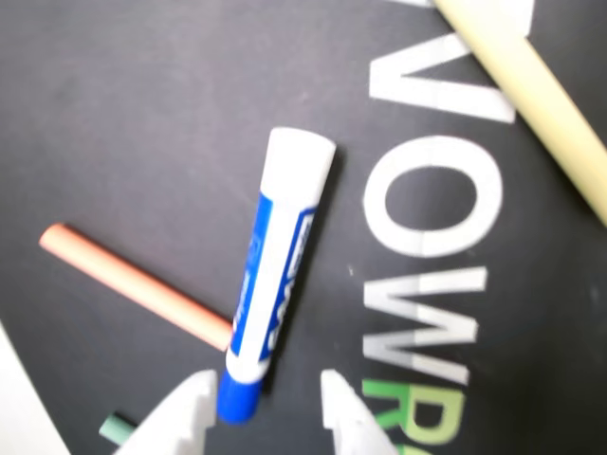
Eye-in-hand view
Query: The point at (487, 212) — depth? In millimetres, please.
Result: 100 millimetres
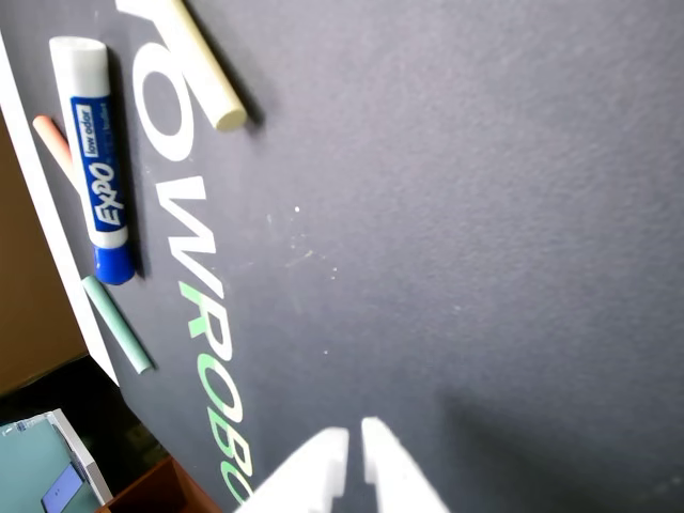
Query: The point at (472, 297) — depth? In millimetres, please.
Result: 78 millimetres
